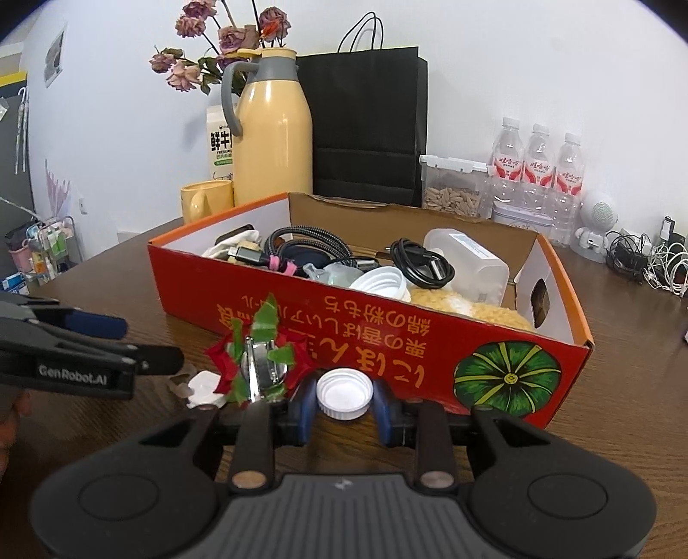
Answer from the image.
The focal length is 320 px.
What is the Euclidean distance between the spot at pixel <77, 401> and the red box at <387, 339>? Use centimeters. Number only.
22.4
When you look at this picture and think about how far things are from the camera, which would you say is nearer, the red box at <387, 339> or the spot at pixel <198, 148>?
red box at <387, 339>
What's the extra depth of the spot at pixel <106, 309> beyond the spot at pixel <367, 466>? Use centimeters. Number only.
12.6
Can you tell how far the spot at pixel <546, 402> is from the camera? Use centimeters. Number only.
14.6
